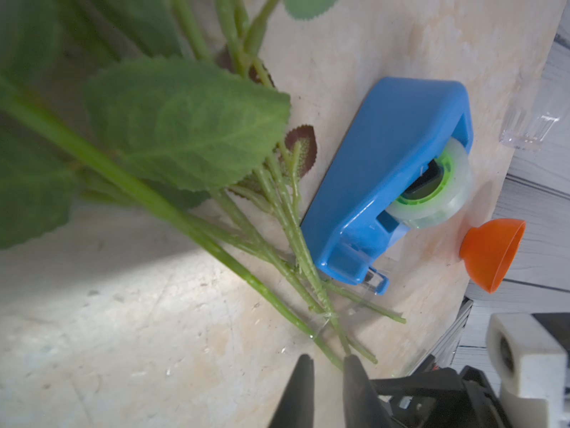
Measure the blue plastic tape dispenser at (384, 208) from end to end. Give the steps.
Actual size ~ 10.8 cm
Edge pixels: (347, 283), (450, 81)
Size in the image = sqrt((450 - 347)**2 + (283 - 81)**2) = 227 px
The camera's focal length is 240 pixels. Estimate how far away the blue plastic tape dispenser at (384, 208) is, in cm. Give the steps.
Depth = focal length * actual size / size in the image = 240 * 10.8 / 227 = 11.4 cm
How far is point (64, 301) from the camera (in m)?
0.078
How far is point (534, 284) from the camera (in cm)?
57.6
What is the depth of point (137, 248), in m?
0.087
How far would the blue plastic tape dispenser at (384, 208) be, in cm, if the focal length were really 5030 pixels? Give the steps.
Depth = focal length * actual size / size in the image = 5030 * 10.8 / 227 = 239.3 cm
